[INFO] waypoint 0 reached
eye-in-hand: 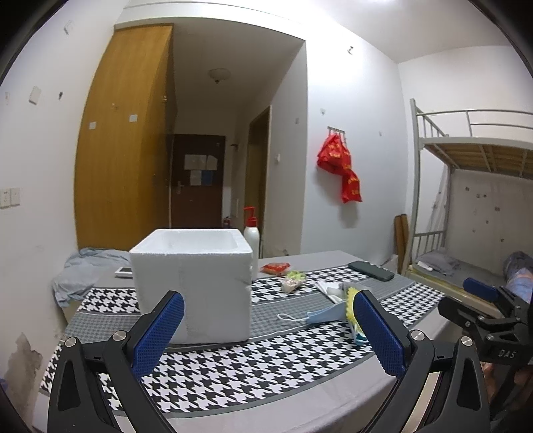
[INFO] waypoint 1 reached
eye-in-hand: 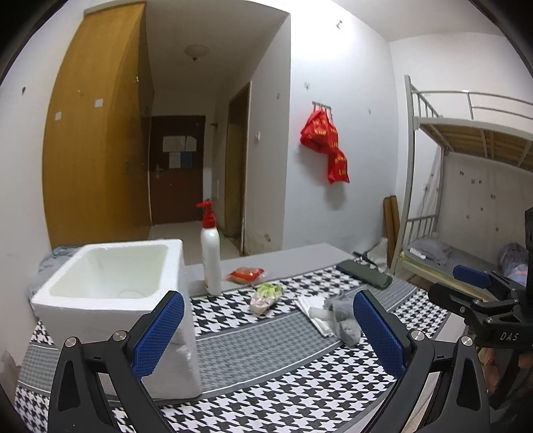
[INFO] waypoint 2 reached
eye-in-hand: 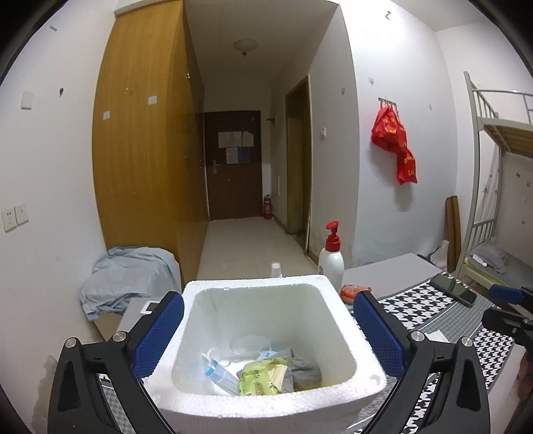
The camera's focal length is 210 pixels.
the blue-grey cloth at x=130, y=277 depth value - 0.927 m
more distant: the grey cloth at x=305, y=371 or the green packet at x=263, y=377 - The grey cloth
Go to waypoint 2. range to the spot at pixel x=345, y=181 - 1.476 m
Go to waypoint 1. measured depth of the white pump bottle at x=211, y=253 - 0.396 m
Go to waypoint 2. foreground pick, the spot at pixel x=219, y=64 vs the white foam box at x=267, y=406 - The white foam box at x=267, y=406
